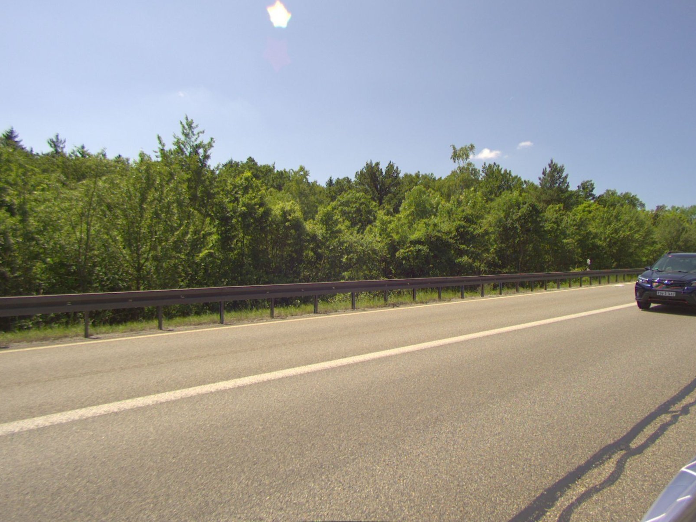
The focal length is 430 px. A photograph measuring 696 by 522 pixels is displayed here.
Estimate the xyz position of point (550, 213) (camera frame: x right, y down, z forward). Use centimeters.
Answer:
(1717, -388, 3650)

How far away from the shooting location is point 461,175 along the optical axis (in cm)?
3568

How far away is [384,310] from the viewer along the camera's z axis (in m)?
11.5

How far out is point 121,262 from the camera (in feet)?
49.2

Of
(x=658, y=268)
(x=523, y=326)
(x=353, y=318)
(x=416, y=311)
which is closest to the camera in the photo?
(x=523, y=326)

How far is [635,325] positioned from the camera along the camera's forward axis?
9.62 m

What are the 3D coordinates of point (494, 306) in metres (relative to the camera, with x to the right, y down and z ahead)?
(4.36, 1.28, 12.84)

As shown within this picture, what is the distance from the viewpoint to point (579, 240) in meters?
41.8

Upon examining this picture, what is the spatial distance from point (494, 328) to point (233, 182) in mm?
15409

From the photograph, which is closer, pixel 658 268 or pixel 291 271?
pixel 658 268

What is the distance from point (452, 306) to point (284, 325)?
5662 millimetres

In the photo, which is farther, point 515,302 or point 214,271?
point 214,271

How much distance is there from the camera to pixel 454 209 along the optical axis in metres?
25.7

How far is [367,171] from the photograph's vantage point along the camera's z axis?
55.2 m

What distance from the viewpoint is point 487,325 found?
935 cm

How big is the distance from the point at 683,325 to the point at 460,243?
13575 millimetres

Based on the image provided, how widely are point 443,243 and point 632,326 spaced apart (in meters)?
14.1

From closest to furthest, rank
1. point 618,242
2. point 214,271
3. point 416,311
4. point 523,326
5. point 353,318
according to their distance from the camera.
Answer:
1. point 523,326
2. point 353,318
3. point 416,311
4. point 214,271
5. point 618,242

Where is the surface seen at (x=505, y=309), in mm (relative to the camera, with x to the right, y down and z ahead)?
(4354, 1295, 11975)

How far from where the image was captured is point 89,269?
14689mm

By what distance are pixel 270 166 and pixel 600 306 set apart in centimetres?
4365

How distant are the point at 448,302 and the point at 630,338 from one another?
230 inches

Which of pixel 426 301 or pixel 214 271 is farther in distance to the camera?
pixel 214 271
